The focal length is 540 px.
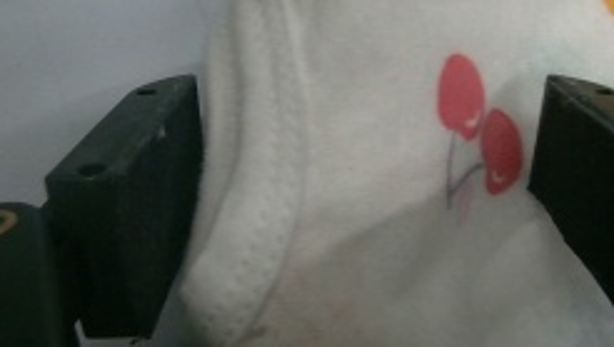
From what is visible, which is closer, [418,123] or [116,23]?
[418,123]

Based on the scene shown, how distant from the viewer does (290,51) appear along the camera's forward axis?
0.275 feet

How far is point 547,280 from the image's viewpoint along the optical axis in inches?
3.36

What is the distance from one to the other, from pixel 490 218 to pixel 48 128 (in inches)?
3.16

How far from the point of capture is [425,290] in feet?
0.269

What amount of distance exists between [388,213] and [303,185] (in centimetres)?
1.3

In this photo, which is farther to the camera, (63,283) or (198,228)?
(198,228)

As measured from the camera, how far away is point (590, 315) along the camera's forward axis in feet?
0.276

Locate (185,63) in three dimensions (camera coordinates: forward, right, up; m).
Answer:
(0.105, -0.023, 0.021)

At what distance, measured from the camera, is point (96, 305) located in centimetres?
7.3

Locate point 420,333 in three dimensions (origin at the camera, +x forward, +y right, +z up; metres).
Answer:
(0.080, 0.017, -0.023)

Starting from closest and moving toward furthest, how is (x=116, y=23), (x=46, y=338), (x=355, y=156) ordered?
1. (x=46, y=338)
2. (x=355, y=156)
3. (x=116, y=23)

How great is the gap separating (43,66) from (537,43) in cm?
9.0

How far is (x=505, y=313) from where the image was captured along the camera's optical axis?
8.4 cm

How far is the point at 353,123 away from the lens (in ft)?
0.269

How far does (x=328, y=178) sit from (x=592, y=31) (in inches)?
2.24

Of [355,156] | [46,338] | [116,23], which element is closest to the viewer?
[46,338]

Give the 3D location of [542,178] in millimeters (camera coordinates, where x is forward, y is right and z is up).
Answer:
(90, 40, -1)

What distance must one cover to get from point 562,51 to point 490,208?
0.105 feet

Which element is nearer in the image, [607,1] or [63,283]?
[63,283]

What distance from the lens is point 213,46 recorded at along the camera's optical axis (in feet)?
0.305

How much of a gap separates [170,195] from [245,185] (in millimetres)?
12

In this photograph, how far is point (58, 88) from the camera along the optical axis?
0.103m
